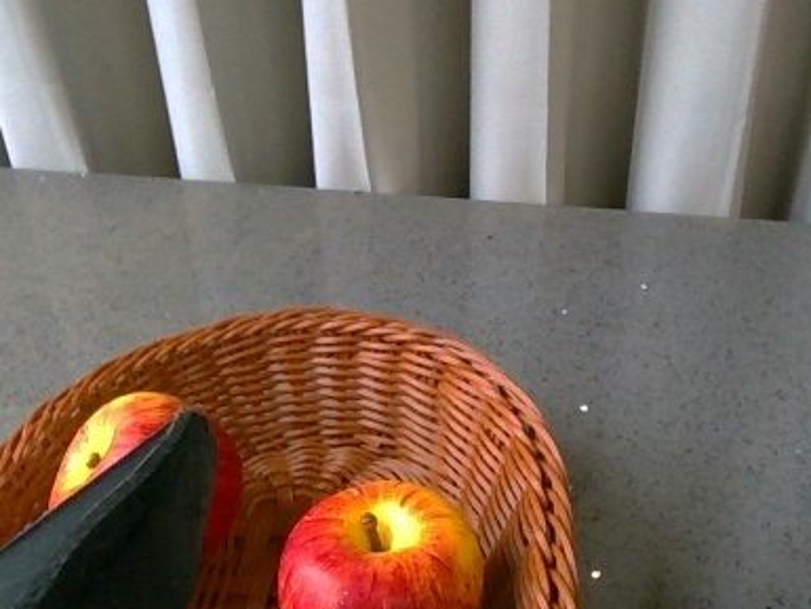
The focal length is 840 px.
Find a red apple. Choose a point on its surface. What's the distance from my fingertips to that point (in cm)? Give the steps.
Where the fingertips would meet: pixel (544, 439), depth ≈ 10.2 cm
Red apple: pixel (380, 563), depth ≈ 28.0 cm
Ahead = object depth - fingertip depth = 28.0 - 10.2 = 17.8 cm
Right of the fingertips ≈ -3.9 cm
Down from the fingertips ≈ 7.9 cm
Straight-line distance = sqrt(ahead^2 + right^2 + down^2) = sqrt(17.8^2 + (-3.9)^2 + 7.9^2) = 19.9 cm
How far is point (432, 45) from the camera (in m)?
0.652
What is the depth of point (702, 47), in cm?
61.1
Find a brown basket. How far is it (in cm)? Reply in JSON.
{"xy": [333, 399], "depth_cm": 43.2}
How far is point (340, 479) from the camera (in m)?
0.409
